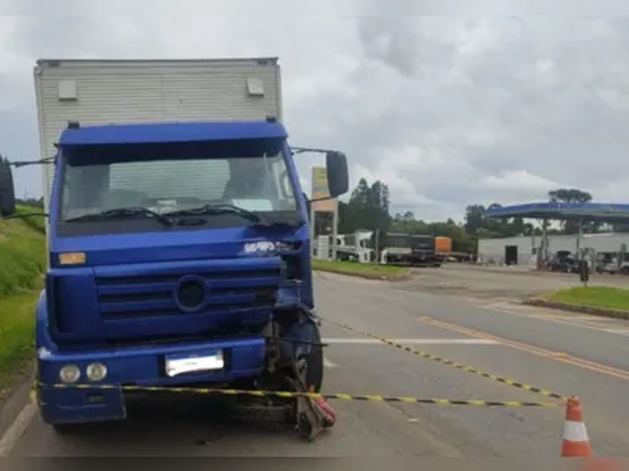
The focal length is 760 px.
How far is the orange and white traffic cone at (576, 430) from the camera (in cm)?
472.7
